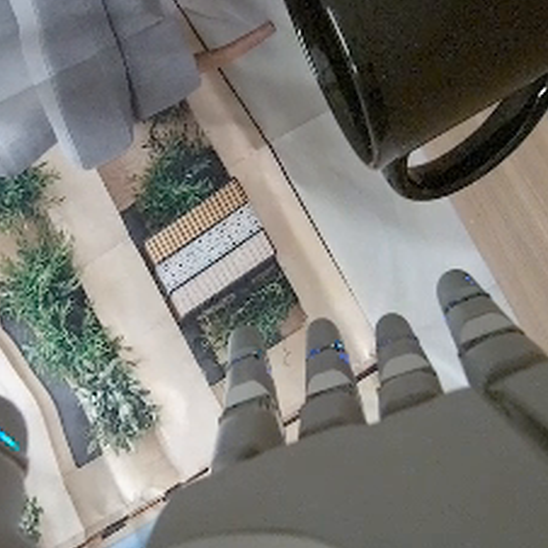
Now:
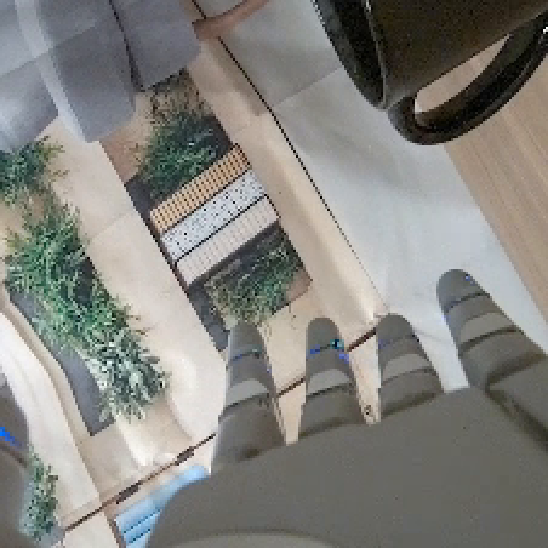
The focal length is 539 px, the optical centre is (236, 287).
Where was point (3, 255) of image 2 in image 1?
out of view
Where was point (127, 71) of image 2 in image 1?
[126, 100]
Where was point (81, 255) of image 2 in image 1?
[73, 284]
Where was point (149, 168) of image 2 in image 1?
[145, 198]
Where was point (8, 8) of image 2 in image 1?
[12, 34]
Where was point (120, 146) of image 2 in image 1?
[116, 175]
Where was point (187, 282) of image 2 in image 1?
[181, 314]
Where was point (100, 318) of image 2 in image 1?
[91, 348]
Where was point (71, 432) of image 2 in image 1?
[58, 463]
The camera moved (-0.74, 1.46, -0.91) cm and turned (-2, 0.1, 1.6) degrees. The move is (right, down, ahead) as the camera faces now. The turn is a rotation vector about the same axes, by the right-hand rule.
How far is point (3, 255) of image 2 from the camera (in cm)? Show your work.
In image 1: out of view, so can't triangulate
Depth by eye ≈ 66.4 cm
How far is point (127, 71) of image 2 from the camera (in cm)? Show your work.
In image 1: (126, 100)
Lens distortion: small, but non-square pixels can throw off triangulation
Depth by eye ≈ 65.1 cm
